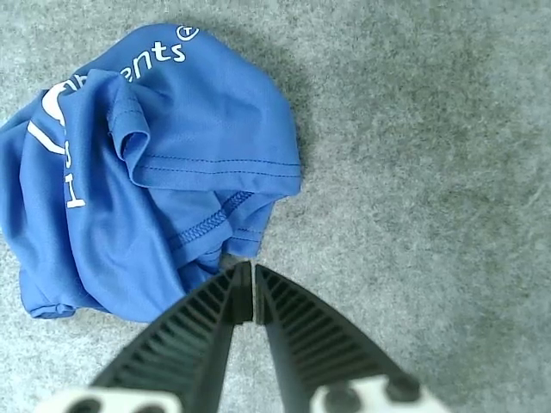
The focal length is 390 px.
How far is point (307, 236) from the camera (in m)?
0.252
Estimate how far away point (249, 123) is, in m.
0.202
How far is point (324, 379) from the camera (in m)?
0.081
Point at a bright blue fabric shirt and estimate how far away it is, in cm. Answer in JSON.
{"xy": [148, 167], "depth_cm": 20.2}
